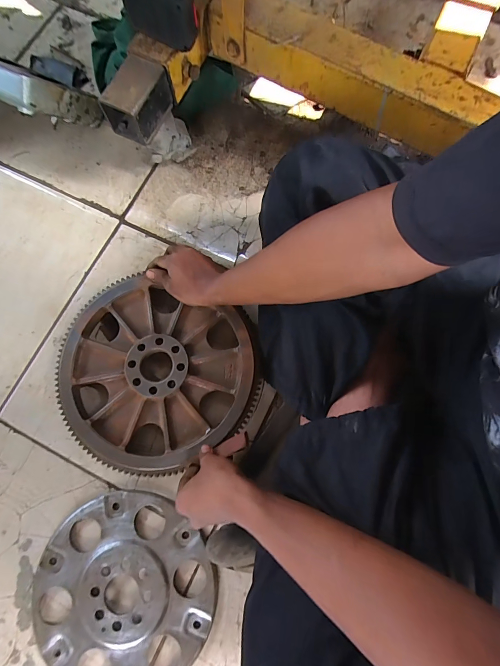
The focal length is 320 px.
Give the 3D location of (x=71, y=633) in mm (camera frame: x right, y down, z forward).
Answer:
(-254, 429, 462)

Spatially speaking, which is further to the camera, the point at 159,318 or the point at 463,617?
the point at 159,318

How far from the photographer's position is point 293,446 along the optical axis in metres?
0.405

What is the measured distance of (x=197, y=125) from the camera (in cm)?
62.8

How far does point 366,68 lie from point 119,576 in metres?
0.818

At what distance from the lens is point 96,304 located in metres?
0.532

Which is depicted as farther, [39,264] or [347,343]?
[39,264]

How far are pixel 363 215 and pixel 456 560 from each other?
356mm

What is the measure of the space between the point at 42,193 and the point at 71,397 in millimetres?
410

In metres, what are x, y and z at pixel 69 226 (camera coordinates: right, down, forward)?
(-0.343, -0.202, 0.615)

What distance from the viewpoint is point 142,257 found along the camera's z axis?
0.596 meters

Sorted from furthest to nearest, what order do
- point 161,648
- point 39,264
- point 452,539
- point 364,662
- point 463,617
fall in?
point 39,264, point 161,648, point 452,539, point 364,662, point 463,617

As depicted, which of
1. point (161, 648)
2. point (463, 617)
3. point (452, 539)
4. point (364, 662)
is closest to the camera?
point (463, 617)

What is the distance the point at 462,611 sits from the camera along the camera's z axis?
0.230 meters

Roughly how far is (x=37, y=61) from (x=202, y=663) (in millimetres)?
1104

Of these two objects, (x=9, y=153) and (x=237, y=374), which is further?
(x=9, y=153)

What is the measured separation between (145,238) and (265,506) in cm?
49.4

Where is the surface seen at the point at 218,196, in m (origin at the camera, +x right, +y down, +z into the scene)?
(-0.061, -0.262, 0.623)

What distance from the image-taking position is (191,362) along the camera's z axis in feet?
1.683

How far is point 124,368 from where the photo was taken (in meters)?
0.511

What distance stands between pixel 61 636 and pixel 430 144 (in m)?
0.904

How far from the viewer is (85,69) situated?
676 millimetres

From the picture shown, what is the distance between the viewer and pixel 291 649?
27.6 centimetres
